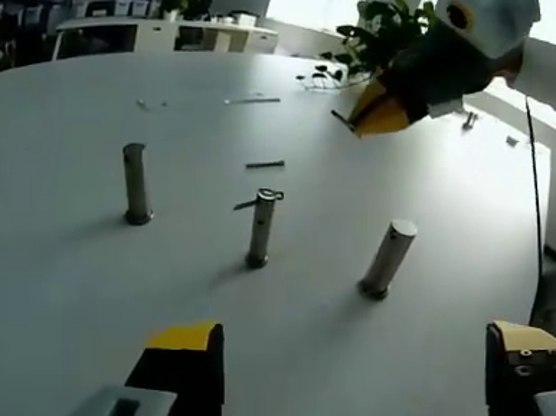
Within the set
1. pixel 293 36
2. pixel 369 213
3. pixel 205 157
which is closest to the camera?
pixel 369 213

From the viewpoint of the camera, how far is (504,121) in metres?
1.79

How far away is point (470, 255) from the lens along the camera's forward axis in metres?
0.29

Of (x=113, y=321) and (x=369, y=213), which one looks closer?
(x=113, y=321)

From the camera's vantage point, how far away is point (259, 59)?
41.32 inches

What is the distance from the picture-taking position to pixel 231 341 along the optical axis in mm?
179

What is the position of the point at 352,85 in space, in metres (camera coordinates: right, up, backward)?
(0.239, 0.416, -0.955)

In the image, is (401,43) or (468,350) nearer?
(468,350)

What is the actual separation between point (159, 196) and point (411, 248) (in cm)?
25.6

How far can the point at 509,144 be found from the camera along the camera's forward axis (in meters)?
0.90

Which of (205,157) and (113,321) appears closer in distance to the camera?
(113,321)

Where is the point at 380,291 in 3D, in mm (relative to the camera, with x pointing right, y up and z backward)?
(78, -66, -223)

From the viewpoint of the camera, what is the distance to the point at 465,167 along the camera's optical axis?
1.749 ft

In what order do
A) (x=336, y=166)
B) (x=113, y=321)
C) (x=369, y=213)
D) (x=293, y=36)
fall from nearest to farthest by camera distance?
(x=113, y=321) → (x=369, y=213) → (x=336, y=166) → (x=293, y=36)

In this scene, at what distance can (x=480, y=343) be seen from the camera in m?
0.19

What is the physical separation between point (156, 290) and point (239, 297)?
0.199 ft

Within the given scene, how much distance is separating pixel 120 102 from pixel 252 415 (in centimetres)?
51.1

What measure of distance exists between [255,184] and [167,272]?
0.15 metres

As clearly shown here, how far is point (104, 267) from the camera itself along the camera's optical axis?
0.667 feet

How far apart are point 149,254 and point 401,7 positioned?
35.84 inches

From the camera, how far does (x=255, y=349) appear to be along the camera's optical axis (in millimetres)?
177

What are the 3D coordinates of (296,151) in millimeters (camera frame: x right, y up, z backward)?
(24, 78, -421)

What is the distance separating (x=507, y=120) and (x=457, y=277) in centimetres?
228.9
